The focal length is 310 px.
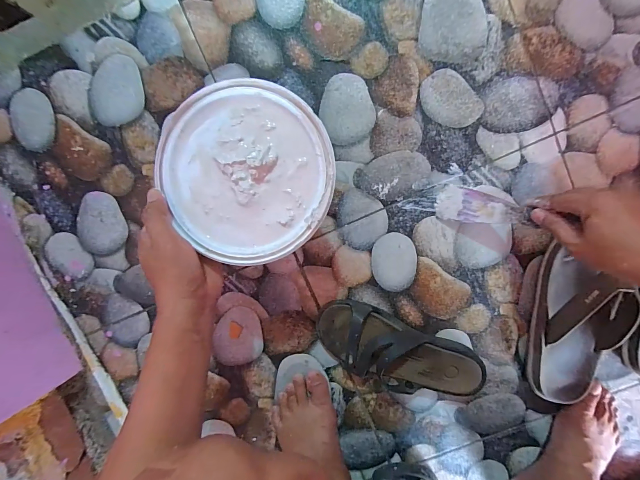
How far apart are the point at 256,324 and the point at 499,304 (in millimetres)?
367

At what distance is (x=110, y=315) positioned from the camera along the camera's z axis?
49.0 centimetres

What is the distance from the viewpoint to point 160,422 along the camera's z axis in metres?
0.295

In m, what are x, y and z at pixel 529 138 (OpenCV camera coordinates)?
(0.291, -0.141, 0.434)

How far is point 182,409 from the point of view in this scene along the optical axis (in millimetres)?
310

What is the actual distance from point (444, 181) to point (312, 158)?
230 millimetres

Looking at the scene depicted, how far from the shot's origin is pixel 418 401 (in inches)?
19.37

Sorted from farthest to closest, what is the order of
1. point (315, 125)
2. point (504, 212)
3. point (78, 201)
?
point (78, 201) → point (504, 212) → point (315, 125)

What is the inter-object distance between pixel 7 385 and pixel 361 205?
1.725 feet

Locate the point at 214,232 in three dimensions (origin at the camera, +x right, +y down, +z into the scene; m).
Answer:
(-0.107, -0.008, 0.320)

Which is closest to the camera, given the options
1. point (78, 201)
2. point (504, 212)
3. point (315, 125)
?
point (315, 125)

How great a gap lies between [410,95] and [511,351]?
40.6 centimetres

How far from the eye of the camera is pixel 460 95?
1.413 ft

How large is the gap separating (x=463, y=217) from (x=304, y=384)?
1.122 feet

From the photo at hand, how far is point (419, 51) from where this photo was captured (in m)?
0.426

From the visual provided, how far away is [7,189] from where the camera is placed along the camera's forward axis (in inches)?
19.04

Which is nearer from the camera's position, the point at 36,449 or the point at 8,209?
the point at 36,449

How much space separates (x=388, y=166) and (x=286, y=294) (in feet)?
0.791

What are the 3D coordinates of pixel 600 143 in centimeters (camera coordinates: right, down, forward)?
(38.7, -13.4, 43.2)

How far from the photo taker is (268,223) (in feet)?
1.038

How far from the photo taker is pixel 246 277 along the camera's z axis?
0.473 metres

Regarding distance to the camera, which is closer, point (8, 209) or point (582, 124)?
point (582, 124)
